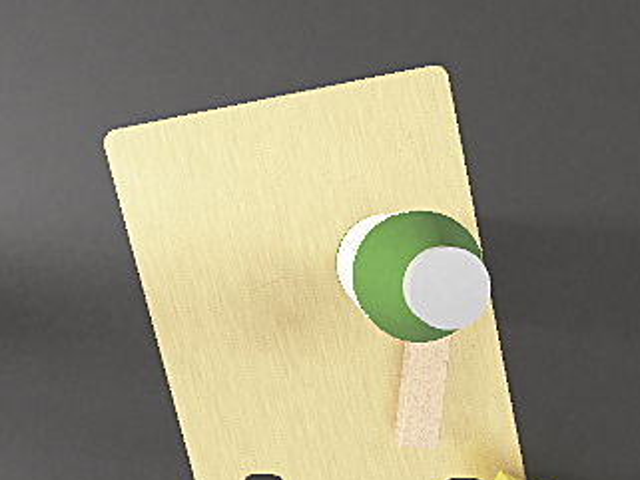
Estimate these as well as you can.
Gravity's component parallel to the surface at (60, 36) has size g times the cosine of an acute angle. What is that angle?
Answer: 90°
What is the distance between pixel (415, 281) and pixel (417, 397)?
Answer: 17 centimeters
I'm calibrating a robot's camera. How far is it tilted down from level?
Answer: 87°
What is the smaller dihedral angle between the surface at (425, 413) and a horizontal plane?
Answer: 0°
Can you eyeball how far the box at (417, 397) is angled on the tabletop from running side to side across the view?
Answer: 84°
